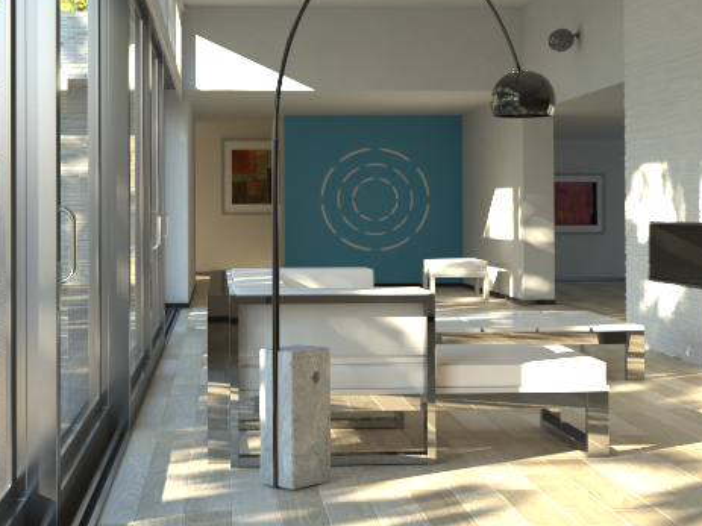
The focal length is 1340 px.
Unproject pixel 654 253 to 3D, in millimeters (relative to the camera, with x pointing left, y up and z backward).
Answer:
(-2092, 67, -9363)

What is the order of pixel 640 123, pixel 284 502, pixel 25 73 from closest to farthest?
pixel 25 73
pixel 284 502
pixel 640 123

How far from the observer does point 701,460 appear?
5.22m

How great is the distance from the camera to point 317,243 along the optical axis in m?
17.1

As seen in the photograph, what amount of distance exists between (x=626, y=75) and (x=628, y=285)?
5.00 ft

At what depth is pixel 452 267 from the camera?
14296 millimetres

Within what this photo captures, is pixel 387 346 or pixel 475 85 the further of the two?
pixel 475 85

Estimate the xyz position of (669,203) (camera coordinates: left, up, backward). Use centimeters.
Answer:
(-209, 39, -889)

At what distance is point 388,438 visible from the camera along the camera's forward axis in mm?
5700

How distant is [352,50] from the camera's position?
1360 centimetres

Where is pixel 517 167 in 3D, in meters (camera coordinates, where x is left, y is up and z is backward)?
(-1.74, 1.00, -14.06)

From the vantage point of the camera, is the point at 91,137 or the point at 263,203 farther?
the point at 263,203

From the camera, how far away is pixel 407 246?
17.2 m

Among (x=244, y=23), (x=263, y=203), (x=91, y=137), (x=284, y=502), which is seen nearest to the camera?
(x=284, y=502)

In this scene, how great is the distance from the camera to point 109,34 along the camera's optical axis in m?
5.82

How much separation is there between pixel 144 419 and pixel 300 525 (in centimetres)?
226

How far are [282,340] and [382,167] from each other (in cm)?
1211

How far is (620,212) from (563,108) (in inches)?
230

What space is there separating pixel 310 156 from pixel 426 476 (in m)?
12.4

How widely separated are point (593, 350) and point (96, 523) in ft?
18.7

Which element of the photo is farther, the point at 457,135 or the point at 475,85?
the point at 457,135

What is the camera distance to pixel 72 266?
13.2 ft

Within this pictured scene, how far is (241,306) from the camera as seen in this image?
511cm
